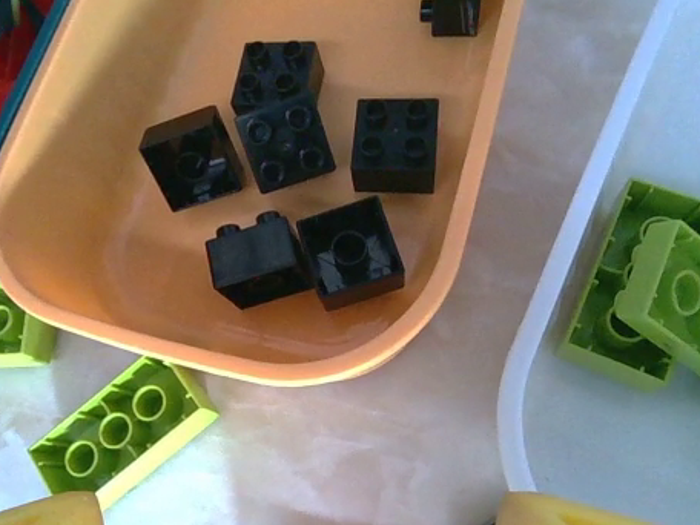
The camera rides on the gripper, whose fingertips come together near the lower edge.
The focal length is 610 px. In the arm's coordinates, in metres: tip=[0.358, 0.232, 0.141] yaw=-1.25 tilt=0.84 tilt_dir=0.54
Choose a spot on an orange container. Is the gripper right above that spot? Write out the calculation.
Orange container: at (89, 250)
Going straight down, the gripper lands at: (385, 521)
Gap right in the picture ≈ -0.114 m
Gap up in the picture ≈ 0.106 m
Picture right, in the arm's axes = (cos(yaw), sin(yaw)) = (cos(-1.25), sin(-1.25)) = (0.315, -0.949)
Picture up, in the arm's axes = (-sin(yaw), cos(yaw)) = (0.949, 0.315)
Move = gap right × picture right + gap up × picture up = -0.114 × (0.315, -0.949) + 0.106 × (0.949, 0.315) = (0.065, 0.142) m
Goal = tip + move = (0.358, 0.232) + (0.065, 0.142) = (0.423, 0.374) m
Distance to move = √(0.065² + 0.142²) = 0.156 m
Lined up (within 0.02 m)? 0.156 ≥ 0.02, so no
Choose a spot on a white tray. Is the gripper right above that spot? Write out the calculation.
White tray: at (697, 123)
Going straight down, the gripper lands at: (385, 521)
Gap right in the picture ≈ 0.126 m
Gap up in the picture ≈ 0.138 m
Picture right, in the arm's axes = (cos(yaw), sin(yaw)) = (cos(-1.25), sin(-1.25)) = (0.315, -0.949)
Picture up, in the arm's axes = (-sin(yaw), cos(yaw)) = (0.949, 0.315)
Move = gap right × picture right + gap up × picture up = 0.126 × (0.315, -0.949) + 0.138 × (0.949, 0.315) = (0.171, -0.076) m
Goal = tip + move = (0.358, 0.232) + (0.171, -0.076) = (0.529, 0.156) m
Distance to move = √(0.171² + (-0.076)²) = 0.187 m
Lined up (within 0.02 m)? 0.187 ≥ 0.02, so no
